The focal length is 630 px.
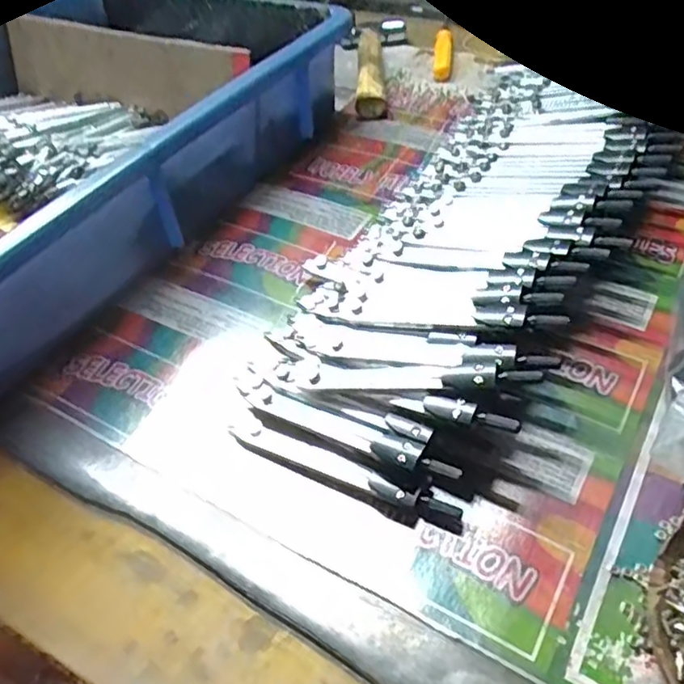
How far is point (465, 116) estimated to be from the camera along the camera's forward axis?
48.2 centimetres

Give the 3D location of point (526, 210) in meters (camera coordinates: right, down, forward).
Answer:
(0.100, -0.071, 0.343)

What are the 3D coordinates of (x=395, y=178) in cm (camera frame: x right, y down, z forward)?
(3.8, -11.5, 44.1)

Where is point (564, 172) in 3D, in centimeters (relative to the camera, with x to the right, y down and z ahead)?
(12.8, -9.7, 36.2)

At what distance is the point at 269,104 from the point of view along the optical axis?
0.421 meters

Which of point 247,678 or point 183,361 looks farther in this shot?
point 183,361

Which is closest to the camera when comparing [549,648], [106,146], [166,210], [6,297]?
[549,648]

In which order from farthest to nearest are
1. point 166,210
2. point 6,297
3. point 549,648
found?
point 166,210
point 6,297
point 549,648

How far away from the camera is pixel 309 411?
29.7cm

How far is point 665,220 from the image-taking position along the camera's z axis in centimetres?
38.7

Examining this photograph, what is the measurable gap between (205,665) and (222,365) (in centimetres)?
14.4

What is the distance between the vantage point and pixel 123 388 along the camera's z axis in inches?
13.06

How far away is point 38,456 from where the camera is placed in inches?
11.89

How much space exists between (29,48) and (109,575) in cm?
44.7

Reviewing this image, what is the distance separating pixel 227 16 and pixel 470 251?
310 millimetres

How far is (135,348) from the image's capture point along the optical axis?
0.350 meters

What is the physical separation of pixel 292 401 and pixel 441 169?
0.674 feet

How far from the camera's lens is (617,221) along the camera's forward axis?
31.7 centimetres

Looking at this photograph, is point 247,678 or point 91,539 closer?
point 247,678

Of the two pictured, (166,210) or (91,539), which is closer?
(91,539)

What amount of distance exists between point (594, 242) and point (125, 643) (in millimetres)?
275

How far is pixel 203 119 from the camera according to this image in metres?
0.368

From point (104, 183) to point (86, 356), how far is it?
0.094m
